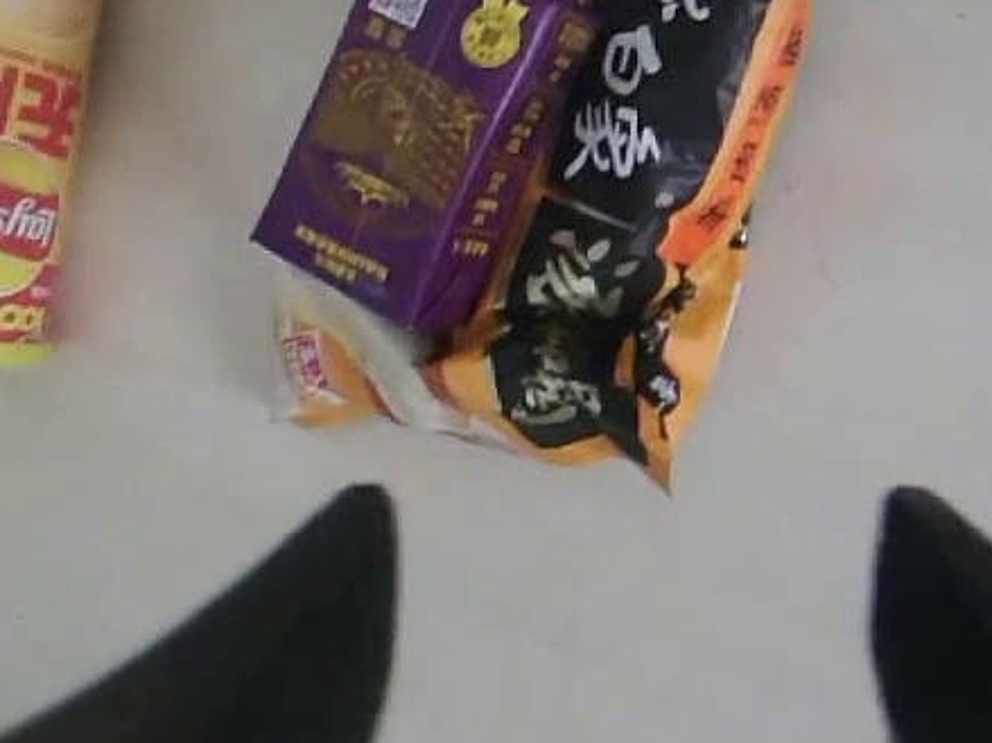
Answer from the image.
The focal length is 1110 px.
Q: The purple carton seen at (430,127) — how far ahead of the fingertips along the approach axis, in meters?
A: 0.148
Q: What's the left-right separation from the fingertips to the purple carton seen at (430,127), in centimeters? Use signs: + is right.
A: -4.6
